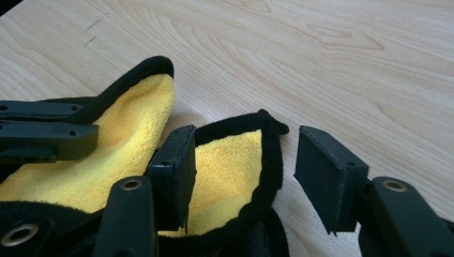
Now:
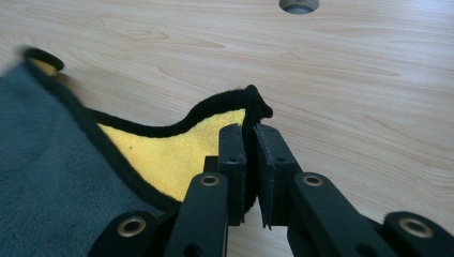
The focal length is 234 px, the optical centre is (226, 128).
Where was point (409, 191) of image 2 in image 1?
out of view
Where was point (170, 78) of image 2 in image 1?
[405, 132]
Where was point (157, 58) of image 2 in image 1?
[372, 85]
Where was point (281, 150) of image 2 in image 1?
on the gripper
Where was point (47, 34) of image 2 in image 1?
[191, 15]
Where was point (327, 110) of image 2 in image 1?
out of view
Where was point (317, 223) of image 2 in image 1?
on the gripper
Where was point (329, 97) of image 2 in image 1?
out of view
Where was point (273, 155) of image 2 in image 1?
on the gripper
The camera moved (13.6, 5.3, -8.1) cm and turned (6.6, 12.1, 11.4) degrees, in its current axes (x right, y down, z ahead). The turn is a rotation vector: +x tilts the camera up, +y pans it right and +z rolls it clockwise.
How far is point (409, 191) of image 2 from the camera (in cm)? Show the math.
Same point in image 1: out of view, so can't triangulate
Depth by eye ~ 16.3 cm
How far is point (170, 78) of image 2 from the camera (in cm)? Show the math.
Same point in image 1: (405, 132)
Lens distortion: small
With the camera's turn undone = (405, 132) rotated by (-6.6, -12.1, -11.4) degrees = (337, 130)
Disparity in x = 337 - 170 = 167 px
Pixels from centre = 337 - 226 = 111 px
Depth = (focal length * move right - pixels from centre * move ahead) / disparity = (234 * 13.6 - 111 * (-8.1)) / 167 = (3182.4 - (-899.1)) / 167 = 4081.5 / 167 = 24.4 cm
